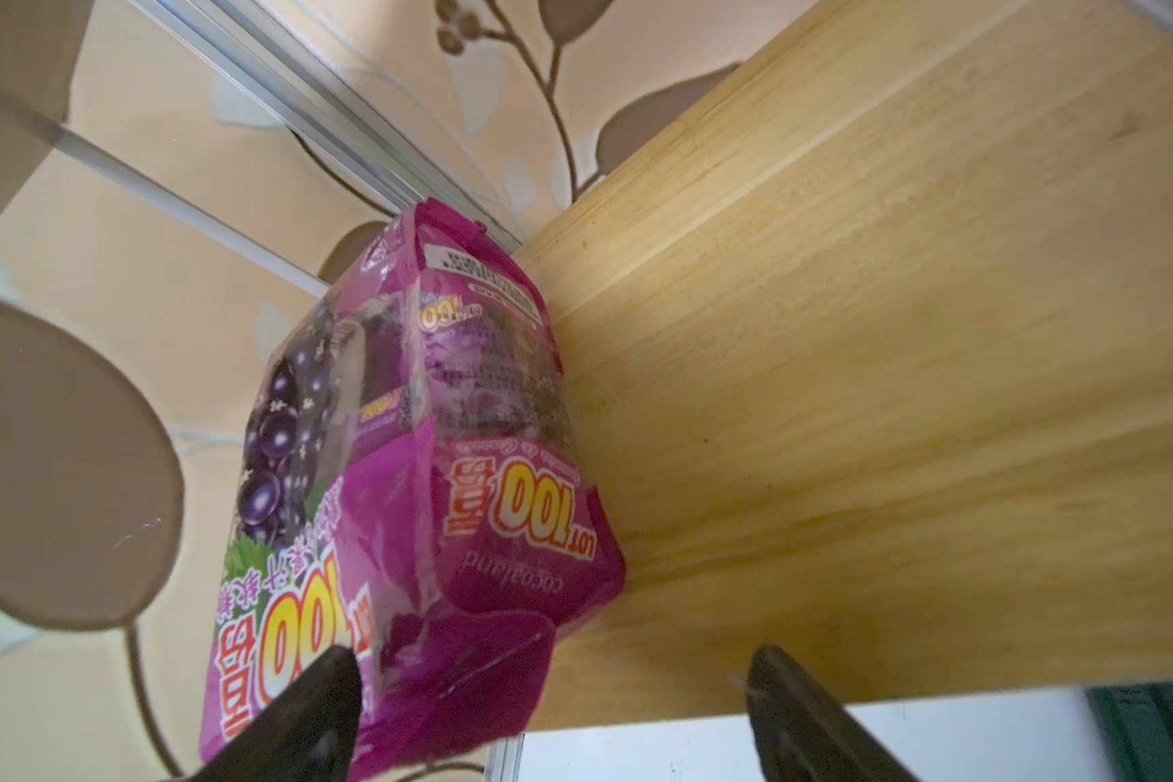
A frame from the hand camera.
Question: How broad is the purple packet at pixel (422, 541)?
Answer: About 11.9 cm

